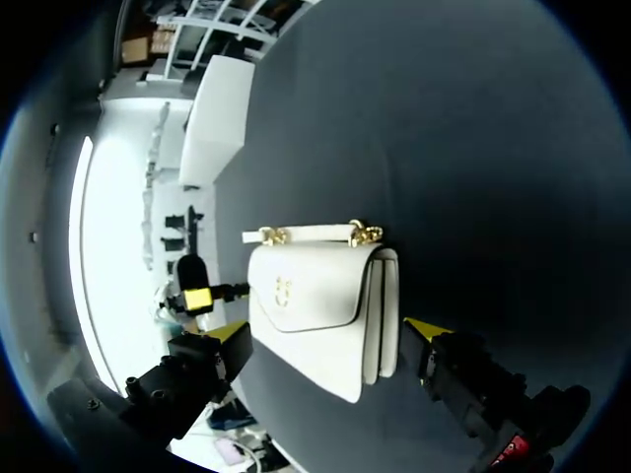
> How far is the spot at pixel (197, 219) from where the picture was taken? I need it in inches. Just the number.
60.6
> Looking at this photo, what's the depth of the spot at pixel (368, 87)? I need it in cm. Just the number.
17.8
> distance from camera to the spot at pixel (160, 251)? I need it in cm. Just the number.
169.9
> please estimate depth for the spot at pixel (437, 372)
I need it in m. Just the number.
0.065
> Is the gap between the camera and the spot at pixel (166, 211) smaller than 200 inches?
yes
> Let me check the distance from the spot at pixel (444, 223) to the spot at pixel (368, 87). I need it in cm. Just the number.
16.6
